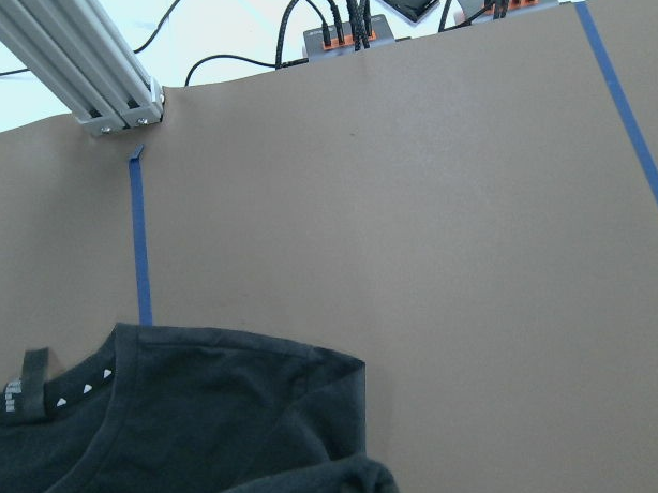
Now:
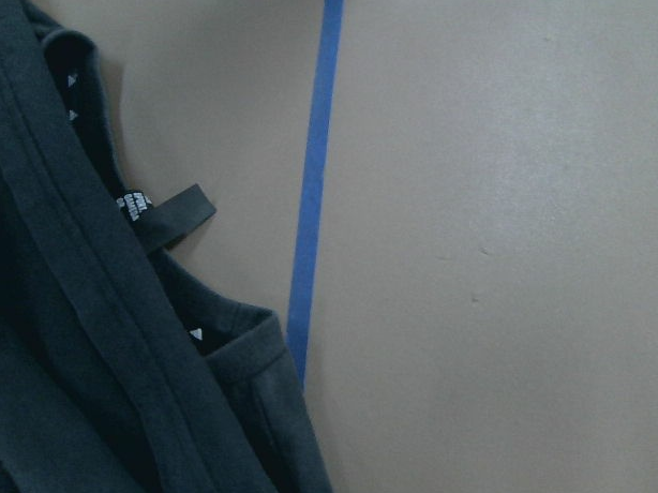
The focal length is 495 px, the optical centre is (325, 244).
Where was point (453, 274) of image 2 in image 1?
[231, 314]
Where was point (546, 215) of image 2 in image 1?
[275, 266]
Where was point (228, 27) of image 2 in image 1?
[73, 198]
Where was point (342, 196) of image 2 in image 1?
[161, 286]
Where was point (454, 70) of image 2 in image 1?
[212, 193]
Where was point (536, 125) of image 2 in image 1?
[262, 215]
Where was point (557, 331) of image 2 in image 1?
[291, 329]
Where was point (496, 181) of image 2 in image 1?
[246, 254]
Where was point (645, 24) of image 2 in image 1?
[313, 140]
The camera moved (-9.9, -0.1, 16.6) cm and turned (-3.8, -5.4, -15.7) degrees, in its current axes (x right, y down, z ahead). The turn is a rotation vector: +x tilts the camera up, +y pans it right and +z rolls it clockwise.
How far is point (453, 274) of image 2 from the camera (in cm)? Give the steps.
In image 1: (231, 314)
Lens distortion: small
Without the rotation = (231, 314) rotated by (3.8, 5.4, 15.7) degrees = (268, 259)
Disparity in x = 268 − 453 = -185 px
Pixels from centre = 268 − 325 = -57 px
Depth = (focal length × move right − pixels from centre × move ahead) / disparity = (495 × (-9.9) − (-57) × 16.6) / (-185) = (-4900.5 − (-946.2)) / (-185) = -3954.3 / (-185) = 21.4 cm
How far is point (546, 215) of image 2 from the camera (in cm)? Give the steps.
In image 1: (275, 266)
Lens distortion: small
Without the rotation = (275, 266) rotated by (3.8, 5.4, 15.7) degrees = (322, 226)
Disparity in x = 322 − 546 = -224 px
Pixels from centre = 322 − 325 = -3 px
Depth = (focal length × move right − pixels from centre × move ahead) / disparity = (495 × (-9.9) − (-3) × 16.6) / (-224) = (-4900.5 − (-49.8)) / (-224) = -4850.7 / (-224) = 21.7 cm
